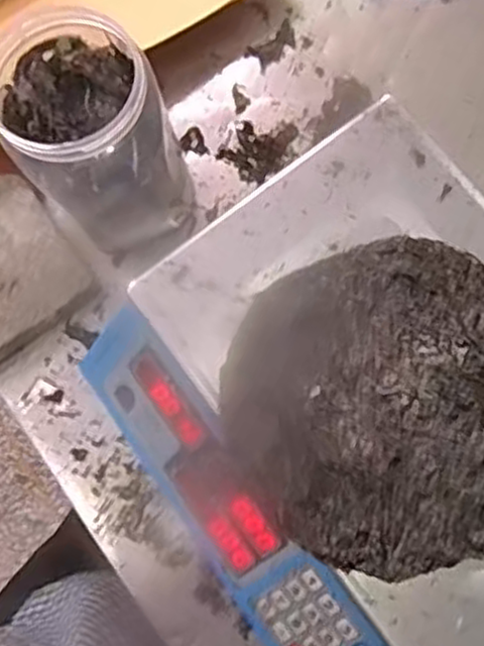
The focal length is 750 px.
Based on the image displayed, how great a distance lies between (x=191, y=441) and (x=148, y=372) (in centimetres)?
5.7

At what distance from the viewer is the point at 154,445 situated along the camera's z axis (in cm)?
55.4

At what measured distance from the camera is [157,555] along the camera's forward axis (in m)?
0.65

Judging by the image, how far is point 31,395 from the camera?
67.8 centimetres

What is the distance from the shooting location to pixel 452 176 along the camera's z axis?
494mm

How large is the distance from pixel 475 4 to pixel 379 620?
58.9cm

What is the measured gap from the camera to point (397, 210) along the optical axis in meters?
0.49

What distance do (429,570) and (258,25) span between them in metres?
0.54

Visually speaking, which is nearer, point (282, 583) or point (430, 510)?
point (430, 510)

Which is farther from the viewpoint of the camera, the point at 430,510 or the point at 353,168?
the point at 353,168

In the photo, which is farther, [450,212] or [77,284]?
[77,284]

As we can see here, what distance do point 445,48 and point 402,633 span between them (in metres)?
0.54

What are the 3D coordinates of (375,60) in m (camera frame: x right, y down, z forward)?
(0.134, -0.263, 0.722)

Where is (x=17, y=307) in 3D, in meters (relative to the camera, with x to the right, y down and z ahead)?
(-0.195, -0.015, 0.663)

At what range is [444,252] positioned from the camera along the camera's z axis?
0.46 m

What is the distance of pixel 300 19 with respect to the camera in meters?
0.74

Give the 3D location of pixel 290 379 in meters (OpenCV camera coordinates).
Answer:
(0.031, 0.034, 0.465)

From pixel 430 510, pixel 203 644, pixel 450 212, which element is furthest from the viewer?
pixel 203 644

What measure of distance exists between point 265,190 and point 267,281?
0.210ft

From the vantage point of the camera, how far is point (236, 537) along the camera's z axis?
0.53 metres

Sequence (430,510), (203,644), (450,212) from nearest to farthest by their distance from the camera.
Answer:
(430,510) → (450,212) → (203,644)

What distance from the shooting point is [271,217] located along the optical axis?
19.58 inches
